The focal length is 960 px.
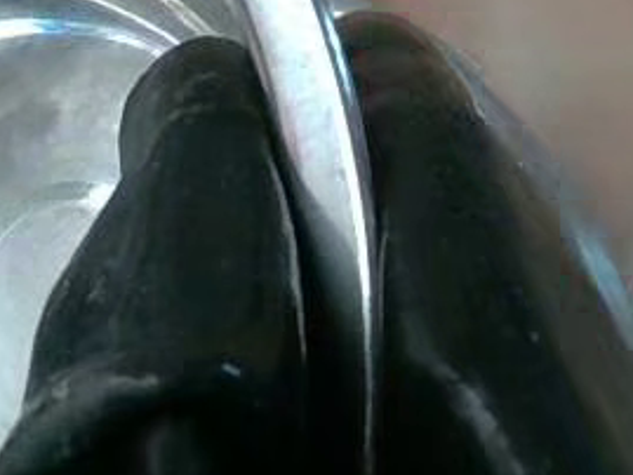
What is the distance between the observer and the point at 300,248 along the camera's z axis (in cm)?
6.5

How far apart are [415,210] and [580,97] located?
4.30 inches

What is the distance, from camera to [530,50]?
0.549ft

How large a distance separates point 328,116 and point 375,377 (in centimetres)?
1.8

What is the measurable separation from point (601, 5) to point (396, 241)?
120 millimetres

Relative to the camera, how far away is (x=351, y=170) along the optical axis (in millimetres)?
64

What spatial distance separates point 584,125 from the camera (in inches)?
6.24

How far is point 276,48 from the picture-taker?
0.220 feet

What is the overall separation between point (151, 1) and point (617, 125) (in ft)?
0.26

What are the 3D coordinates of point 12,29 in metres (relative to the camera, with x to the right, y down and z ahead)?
(-0.046, -0.031, 0.138)

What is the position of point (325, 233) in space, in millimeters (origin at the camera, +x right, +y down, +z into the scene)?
(0, 0, 64)

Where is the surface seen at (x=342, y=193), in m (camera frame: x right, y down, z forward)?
(0.002, -0.003, 0.064)

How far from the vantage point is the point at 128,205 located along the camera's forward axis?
0.06 meters

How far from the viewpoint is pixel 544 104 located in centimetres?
16.3

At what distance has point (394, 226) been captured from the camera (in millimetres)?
61

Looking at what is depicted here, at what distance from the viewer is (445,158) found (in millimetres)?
63
